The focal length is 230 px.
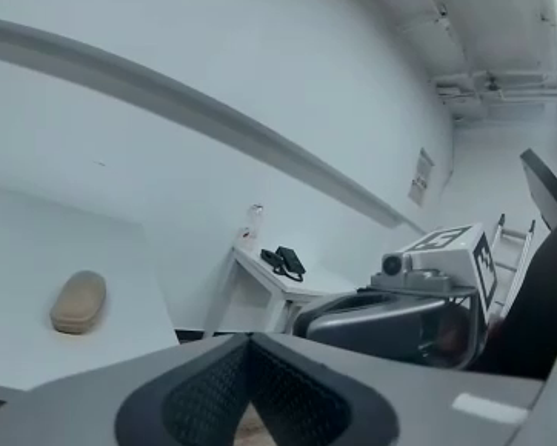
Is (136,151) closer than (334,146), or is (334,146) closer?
(136,151)

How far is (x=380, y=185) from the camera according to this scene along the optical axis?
6.099 ft

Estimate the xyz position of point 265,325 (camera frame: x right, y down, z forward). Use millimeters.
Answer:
(-54, 461, 990)

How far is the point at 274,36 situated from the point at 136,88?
81.2 centimetres

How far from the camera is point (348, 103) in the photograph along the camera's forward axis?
4.905 ft

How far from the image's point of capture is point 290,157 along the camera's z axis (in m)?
1.473

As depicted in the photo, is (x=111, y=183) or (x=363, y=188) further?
(x=363, y=188)

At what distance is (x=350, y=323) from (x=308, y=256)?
1.643 m

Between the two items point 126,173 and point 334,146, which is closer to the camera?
point 126,173

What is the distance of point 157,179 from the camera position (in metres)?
1.087

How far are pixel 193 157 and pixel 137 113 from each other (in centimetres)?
36.4

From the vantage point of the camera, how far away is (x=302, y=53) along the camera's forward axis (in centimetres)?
123.0

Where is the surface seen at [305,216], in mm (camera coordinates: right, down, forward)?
(192, -49, 1647)

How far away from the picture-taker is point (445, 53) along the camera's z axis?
171.6 cm

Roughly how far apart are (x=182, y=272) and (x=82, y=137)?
2.952ft

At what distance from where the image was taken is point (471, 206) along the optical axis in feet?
7.500

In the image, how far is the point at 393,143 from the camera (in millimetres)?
1848

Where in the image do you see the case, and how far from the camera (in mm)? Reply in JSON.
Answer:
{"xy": [76, 300], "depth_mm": 300}
